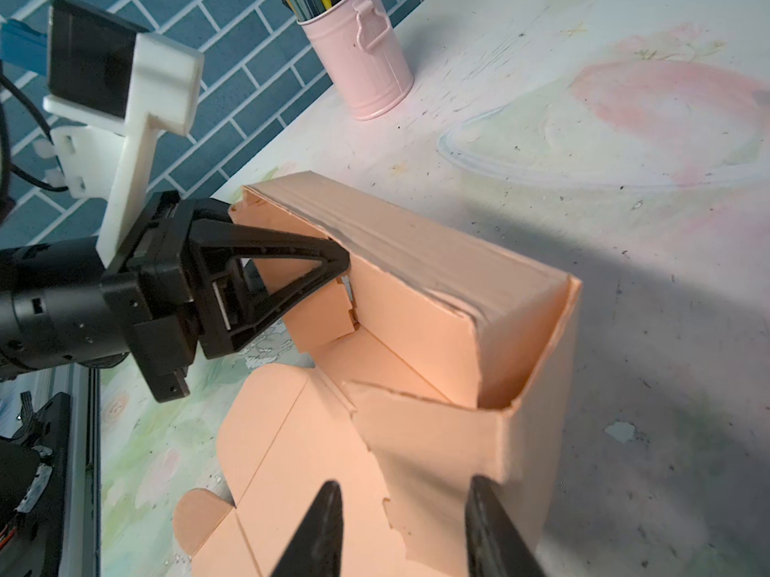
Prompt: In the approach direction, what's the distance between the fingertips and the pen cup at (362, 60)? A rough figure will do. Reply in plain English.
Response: Approx. 42 cm.

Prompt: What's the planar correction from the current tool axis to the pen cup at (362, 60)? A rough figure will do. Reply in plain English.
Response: Move 4 cm to the left and 10 cm up.

